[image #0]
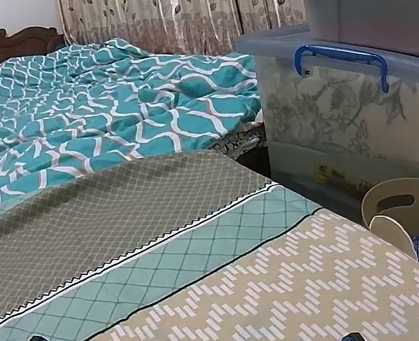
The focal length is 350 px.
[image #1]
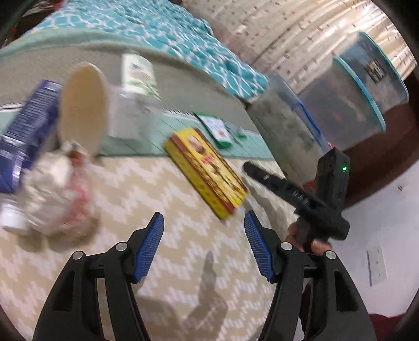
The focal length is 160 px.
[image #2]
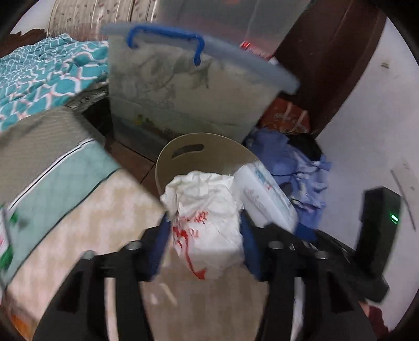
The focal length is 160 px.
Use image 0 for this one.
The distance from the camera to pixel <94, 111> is 96.2 cm.
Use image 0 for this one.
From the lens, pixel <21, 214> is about 48.0 cm away.
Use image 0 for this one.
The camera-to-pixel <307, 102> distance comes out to 57.9 cm.
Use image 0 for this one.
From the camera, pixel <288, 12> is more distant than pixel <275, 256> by 86.0 cm.
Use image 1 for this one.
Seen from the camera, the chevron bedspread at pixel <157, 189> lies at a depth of 16.5 cm.
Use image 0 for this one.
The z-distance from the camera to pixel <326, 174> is 61.5 cm.
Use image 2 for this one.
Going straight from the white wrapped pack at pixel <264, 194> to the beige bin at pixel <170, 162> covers 18.9 cm.
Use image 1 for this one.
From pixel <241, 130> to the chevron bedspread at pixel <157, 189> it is 29.1 cm.
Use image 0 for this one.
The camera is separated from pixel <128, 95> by 105.7 cm.
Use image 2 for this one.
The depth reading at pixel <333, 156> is 66.5 cm.
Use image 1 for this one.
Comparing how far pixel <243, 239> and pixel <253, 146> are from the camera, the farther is pixel <253, 146>.
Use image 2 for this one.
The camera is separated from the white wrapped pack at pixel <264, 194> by 15.4 cm.
